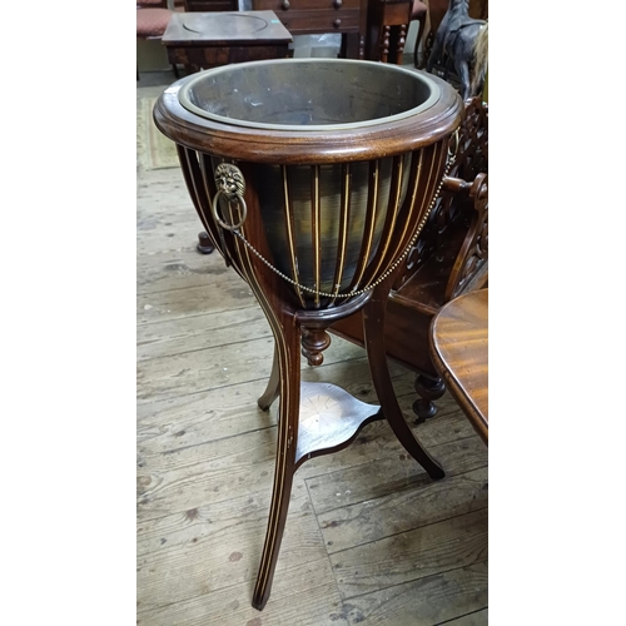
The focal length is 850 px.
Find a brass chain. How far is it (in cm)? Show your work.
Location: (381, 277)
Endpoints: (283, 279), (453, 162)
Apparent size = sqrt((453 - 283)^2 + (279 - 162)^2) = 206 px
True size: about 29.7 cm
Depth = focal length * true size / apparent size = 850 * 29.7 / 206 = 122.5 cm
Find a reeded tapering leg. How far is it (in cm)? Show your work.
Location: (282, 457)
Endpoints: (259, 610), (294, 327)
Apparent size = sqrt((294 - 259)^2 + (610 - 327)^2) = 285 px
True size: about 43.1 cm
Depth = focal length * true size / apparent size = 850 * 43.1 / 285 = 128.5 cm
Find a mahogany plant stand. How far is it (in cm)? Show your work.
Location: (316, 228)
Endpoints: (267, 600), (312, 59)
Apparent size = sqrt((312 - 267)^2 + (600 - 59)^2) = 543 px
True size: about 73.1 cm
Depth = focal length * true size / apparent size = 850 * 73.1 / 543 = 114.4 cm
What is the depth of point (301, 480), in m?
1.556
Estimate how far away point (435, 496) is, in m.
1.521
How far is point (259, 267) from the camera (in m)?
1.136
